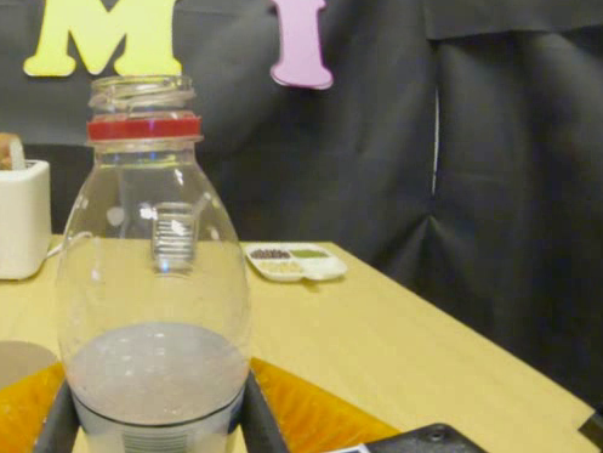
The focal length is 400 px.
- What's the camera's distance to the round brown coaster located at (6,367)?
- From the viewpoint of this photo, the round brown coaster located at (6,367) is 0.252 meters away.
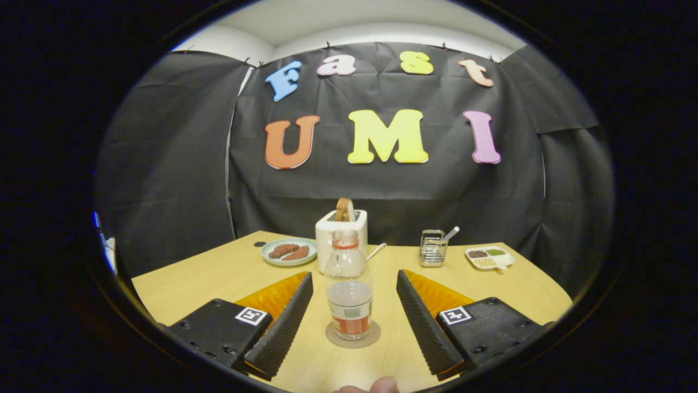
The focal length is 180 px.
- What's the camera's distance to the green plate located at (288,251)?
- From the viewpoint of this photo, the green plate located at (288,251) is 0.574 meters away.
